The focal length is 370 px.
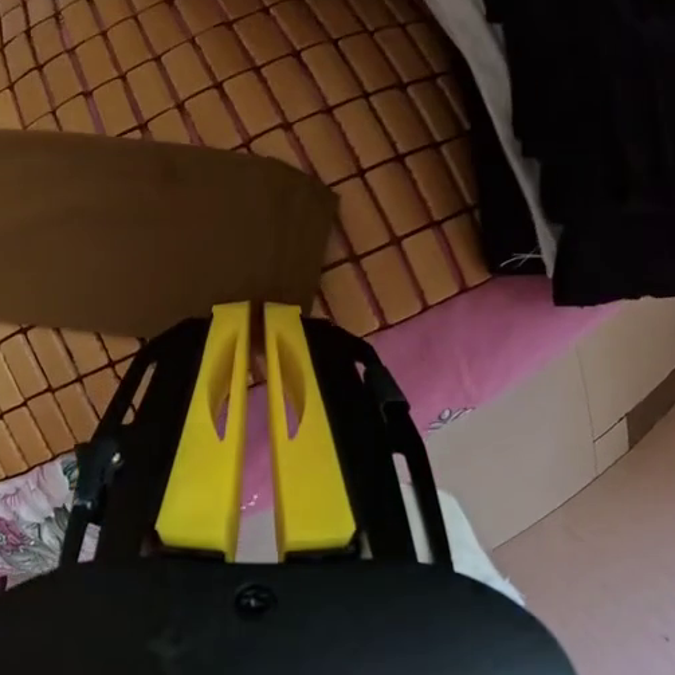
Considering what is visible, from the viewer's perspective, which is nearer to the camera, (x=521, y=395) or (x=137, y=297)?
(x=137, y=297)

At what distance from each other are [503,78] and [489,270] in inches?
4.61

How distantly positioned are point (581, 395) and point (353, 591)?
1.326 metres

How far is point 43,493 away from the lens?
22.7 centimetres

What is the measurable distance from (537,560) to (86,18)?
68.06 inches

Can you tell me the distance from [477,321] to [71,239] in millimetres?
280

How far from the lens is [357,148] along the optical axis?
223 mm

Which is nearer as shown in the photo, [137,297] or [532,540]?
[137,297]

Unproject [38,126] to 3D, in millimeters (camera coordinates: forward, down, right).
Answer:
(184, -153, -210)

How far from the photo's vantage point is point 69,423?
0.724 feet

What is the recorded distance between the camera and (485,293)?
0.249 meters

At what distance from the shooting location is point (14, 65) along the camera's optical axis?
170mm

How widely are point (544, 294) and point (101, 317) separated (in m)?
0.309

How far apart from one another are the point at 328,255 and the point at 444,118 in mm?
128

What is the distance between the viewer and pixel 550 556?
117.9 centimetres

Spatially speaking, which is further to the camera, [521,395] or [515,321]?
[521,395]

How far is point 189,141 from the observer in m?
0.207

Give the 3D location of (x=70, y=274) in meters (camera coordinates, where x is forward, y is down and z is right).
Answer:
(0.203, -0.040, -0.175)

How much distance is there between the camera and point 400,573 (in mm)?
52

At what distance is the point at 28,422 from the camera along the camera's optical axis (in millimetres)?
214

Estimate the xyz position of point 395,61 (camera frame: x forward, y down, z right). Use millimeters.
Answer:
(220, -189, 49)
